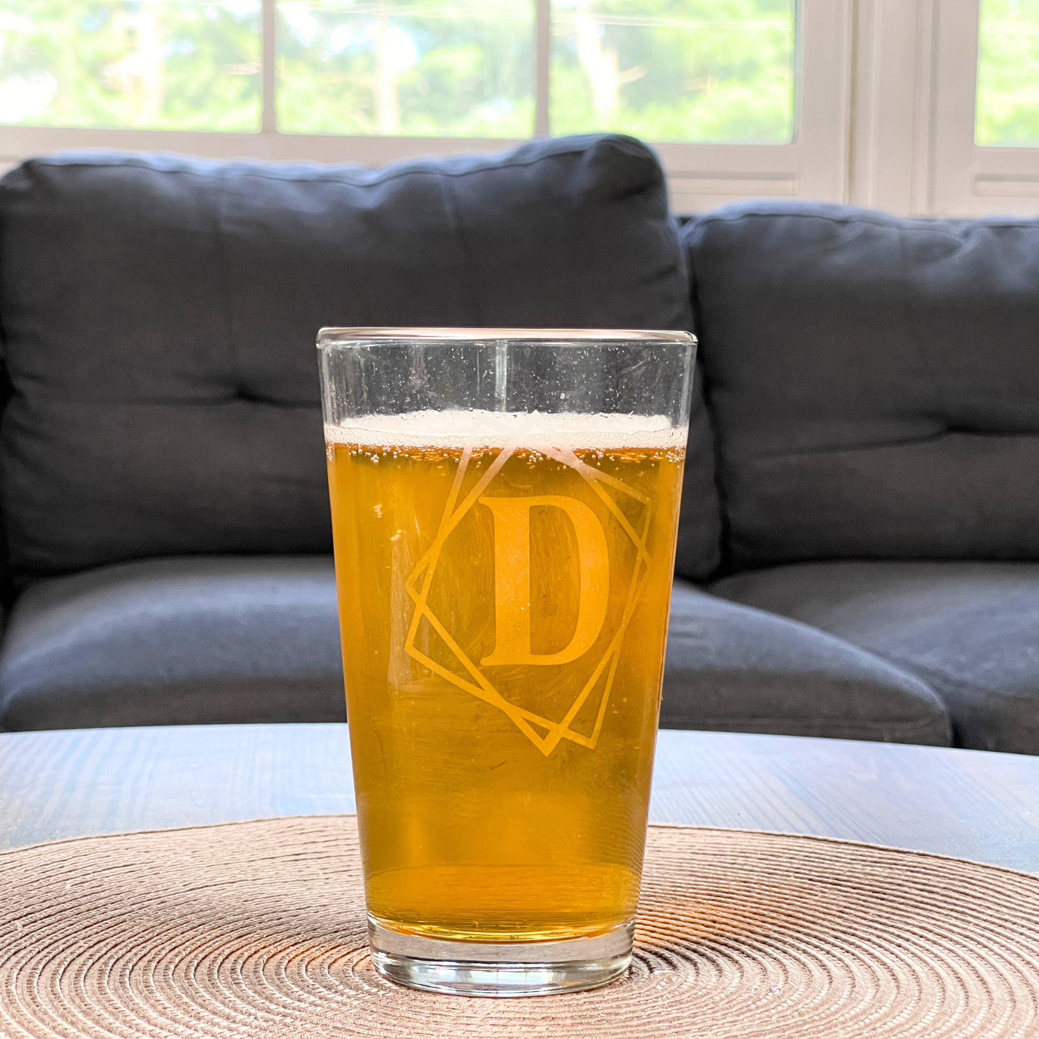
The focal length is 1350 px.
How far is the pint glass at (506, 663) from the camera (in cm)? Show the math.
Edge pixels: (506, 327), (506, 994)
Physical span ≈ 19.1 cm
Apparent span = 994 - 327 = 667 px
Distance from the camera = focal length * physical span / apparent span = 1350 * 19.1 / 667 = 38.7 cm
